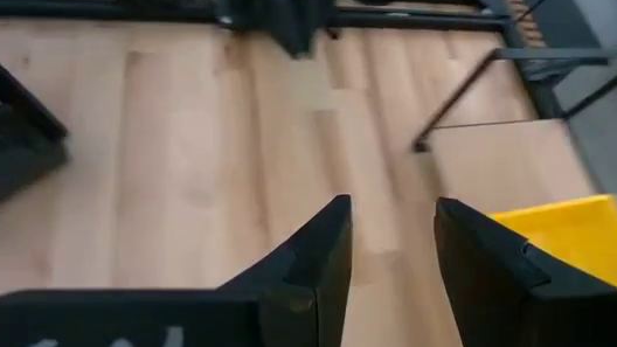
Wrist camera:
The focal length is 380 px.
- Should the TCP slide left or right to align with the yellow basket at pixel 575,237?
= right
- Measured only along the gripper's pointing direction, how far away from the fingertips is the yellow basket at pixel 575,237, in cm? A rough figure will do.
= 23
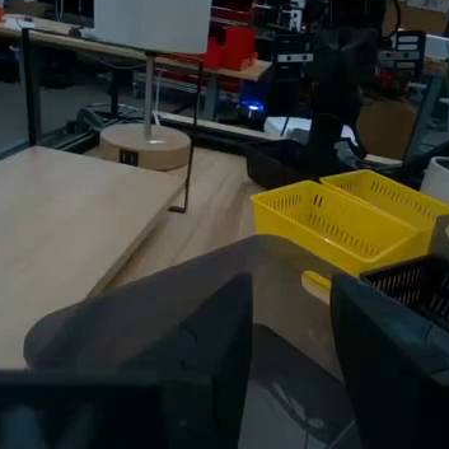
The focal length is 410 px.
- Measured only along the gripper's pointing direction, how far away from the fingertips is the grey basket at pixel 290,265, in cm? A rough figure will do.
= 23
